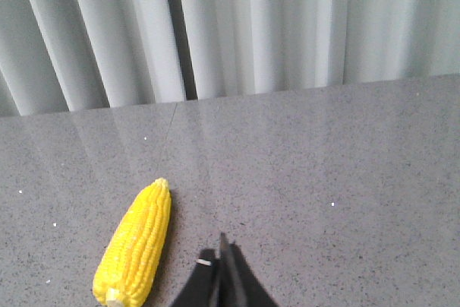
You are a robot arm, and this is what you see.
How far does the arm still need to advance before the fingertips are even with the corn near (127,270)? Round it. 18 cm
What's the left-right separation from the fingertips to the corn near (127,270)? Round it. 8 cm left
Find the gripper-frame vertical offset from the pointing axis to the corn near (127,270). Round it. 12 cm down
